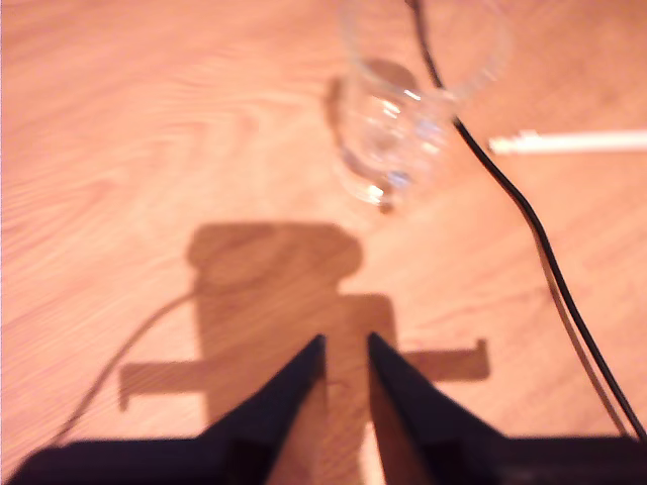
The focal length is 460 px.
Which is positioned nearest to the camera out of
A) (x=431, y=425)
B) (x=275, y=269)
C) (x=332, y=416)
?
(x=431, y=425)

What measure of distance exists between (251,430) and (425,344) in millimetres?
180

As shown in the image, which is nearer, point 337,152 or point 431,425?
point 431,425

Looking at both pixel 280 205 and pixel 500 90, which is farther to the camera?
pixel 500 90

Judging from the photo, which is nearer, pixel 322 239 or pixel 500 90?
pixel 322 239

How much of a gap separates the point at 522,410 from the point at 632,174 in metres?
0.164

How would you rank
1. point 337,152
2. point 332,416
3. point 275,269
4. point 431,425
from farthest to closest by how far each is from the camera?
point 337,152 > point 275,269 > point 332,416 > point 431,425

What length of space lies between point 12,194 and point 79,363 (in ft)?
0.355

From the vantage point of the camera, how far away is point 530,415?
9.47 inches

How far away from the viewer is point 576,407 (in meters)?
0.243

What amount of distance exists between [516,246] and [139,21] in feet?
0.919

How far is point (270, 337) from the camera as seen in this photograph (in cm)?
24.6

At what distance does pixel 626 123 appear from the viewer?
29.6 cm

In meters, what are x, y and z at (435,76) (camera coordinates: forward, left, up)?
(0.299, -0.065, 0.115)

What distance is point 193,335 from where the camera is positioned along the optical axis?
24.4cm

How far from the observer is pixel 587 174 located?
0.931ft

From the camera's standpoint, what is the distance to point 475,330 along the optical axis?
0.828 feet

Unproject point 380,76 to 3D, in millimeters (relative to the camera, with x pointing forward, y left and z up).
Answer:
(299, -30, 115)

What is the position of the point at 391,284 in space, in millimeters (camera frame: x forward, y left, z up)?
(258, -32, -18)

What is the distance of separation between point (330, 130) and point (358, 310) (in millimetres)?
115

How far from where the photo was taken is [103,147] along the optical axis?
27.5cm

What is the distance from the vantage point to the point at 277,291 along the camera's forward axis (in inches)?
9.99

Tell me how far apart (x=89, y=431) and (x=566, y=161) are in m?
0.309
